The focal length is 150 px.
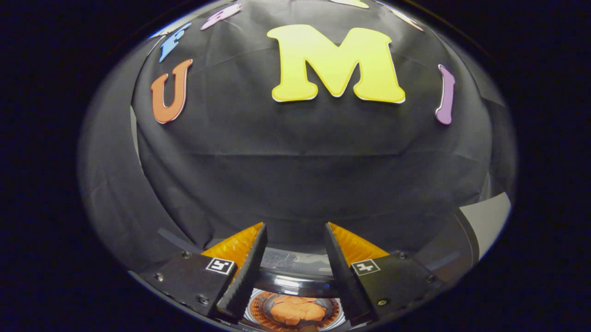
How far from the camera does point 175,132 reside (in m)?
0.434

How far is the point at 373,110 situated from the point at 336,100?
4.09 inches

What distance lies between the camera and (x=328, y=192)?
473 mm

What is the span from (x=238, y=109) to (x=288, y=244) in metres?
0.724

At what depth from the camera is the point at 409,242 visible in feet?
1.855

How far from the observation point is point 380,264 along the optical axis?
0.060m

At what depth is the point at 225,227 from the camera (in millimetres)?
691

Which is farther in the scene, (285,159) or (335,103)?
(285,159)

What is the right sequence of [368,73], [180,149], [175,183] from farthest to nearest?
[175,183], [180,149], [368,73]

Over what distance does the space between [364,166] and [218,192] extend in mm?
565

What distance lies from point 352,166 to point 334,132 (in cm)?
12.6

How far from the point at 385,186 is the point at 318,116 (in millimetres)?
336

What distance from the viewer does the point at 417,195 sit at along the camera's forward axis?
431mm

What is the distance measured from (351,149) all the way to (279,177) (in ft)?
0.792

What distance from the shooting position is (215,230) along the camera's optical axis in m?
0.741

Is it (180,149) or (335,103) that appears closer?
(335,103)

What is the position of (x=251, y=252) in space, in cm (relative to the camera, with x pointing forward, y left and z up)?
(8.8, 3.5, -7.2)

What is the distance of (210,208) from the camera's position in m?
0.622

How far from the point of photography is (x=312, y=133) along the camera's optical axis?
1.248 feet

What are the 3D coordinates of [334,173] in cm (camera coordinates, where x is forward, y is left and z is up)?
(43.4, -10.3, -2.0)

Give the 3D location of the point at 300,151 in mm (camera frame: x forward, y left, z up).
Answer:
(412, -3, 52)

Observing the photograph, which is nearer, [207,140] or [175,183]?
[207,140]

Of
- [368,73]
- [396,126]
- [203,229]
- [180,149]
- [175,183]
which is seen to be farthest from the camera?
[203,229]
